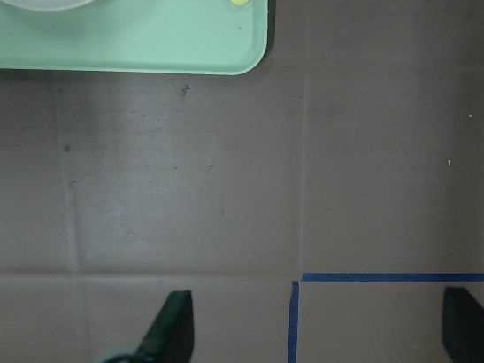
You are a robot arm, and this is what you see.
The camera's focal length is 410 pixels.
How distant is the tray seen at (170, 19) from the gripper fingertips?
A: 15.0 cm B: 69.1 cm C: 32.2 cm
C

